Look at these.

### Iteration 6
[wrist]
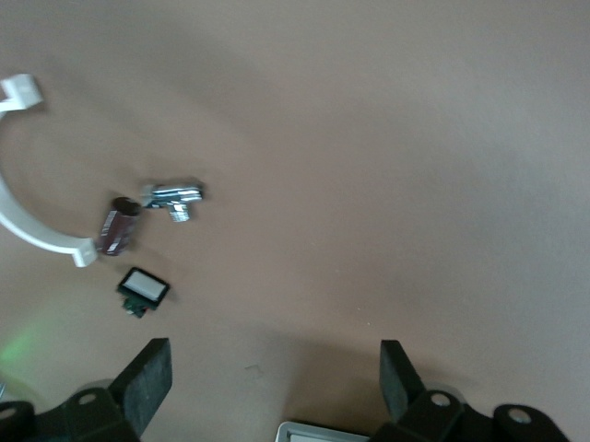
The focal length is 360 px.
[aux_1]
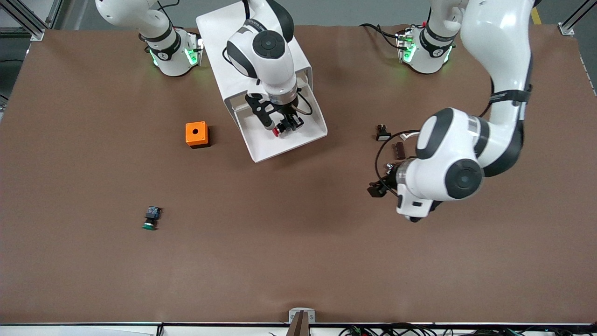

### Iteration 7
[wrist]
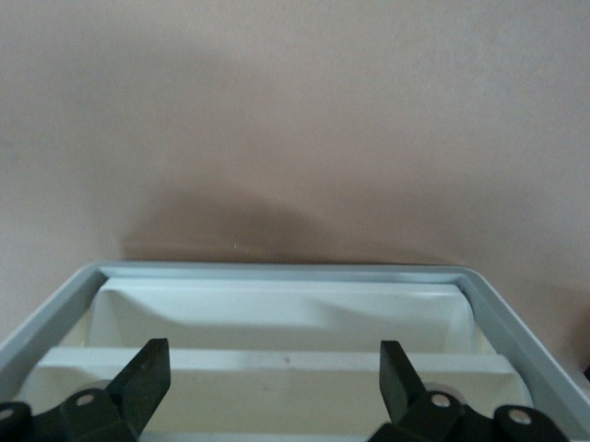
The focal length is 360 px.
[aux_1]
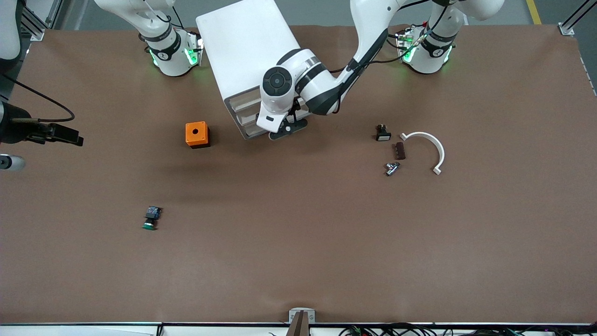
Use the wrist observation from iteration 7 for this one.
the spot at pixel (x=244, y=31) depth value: 0.202 m
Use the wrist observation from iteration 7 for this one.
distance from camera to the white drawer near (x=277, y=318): 0.258 m
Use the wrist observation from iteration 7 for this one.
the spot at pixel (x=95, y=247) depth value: 0.265 m
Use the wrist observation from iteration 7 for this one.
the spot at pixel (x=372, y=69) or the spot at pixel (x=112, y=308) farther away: The spot at pixel (x=112, y=308)
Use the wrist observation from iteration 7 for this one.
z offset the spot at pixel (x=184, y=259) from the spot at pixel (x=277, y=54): 0.062 m
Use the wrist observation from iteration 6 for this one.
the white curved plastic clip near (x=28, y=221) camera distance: 0.394 m
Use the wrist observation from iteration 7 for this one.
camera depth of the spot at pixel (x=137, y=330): 0.258 m
